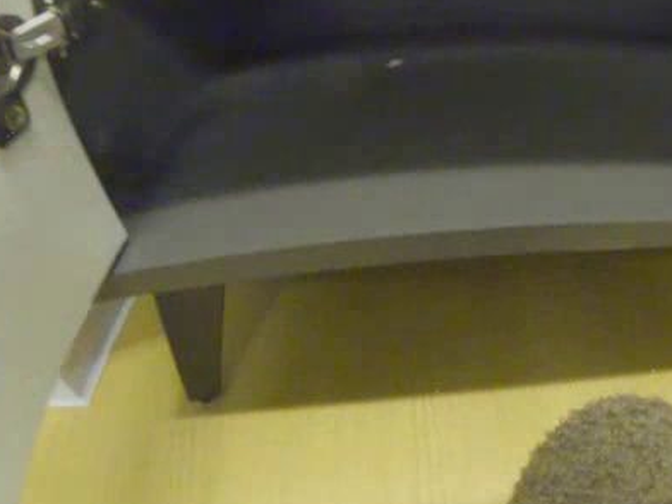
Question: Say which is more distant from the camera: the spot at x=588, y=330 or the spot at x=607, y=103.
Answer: the spot at x=588, y=330

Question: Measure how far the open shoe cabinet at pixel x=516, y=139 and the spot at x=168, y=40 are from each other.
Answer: 19.6 centimetres

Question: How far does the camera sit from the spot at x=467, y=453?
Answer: 20.4 centimetres

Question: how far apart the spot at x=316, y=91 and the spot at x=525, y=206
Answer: 14.1 centimetres

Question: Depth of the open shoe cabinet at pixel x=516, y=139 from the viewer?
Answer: 19.0 centimetres

